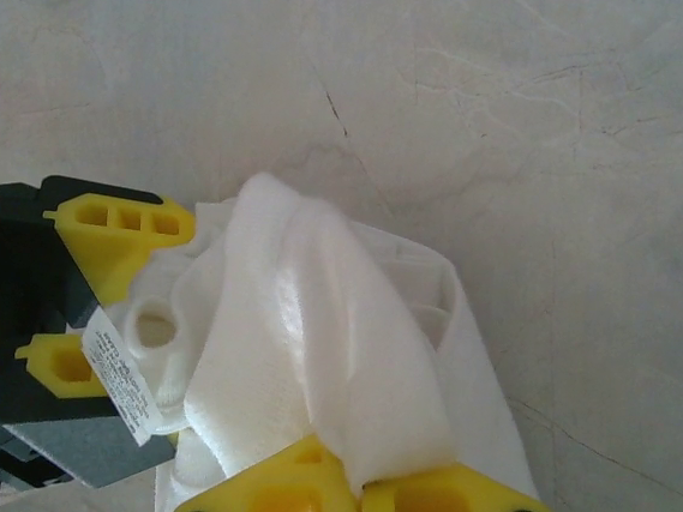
1. Whats the length of the sewn-in label located at (117, 374)
In centimetres, please. A rough figure will do. Answer in JSON.
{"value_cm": 3}
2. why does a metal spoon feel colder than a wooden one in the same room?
Metal conducts heat away from your hand faster than wood does.
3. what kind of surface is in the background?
a pale, veined, marble-like surface
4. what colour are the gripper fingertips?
bright yellow
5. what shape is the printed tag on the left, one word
Rectangular
